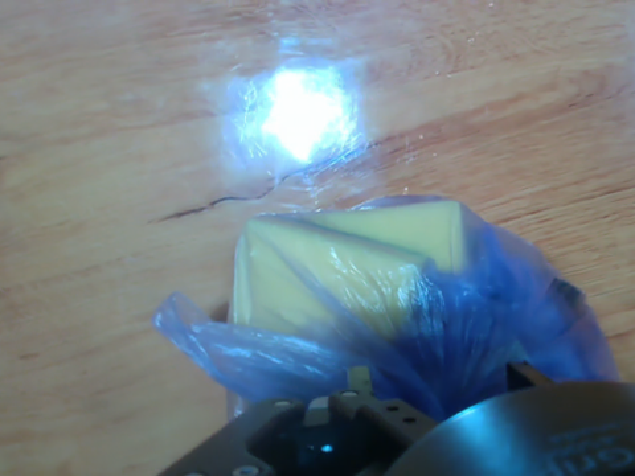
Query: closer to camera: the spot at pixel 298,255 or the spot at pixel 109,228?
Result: the spot at pixel 298,255
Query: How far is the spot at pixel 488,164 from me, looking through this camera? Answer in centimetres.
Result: 39.0 centimetres
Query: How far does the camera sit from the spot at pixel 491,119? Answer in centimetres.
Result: 38.8 centimetres
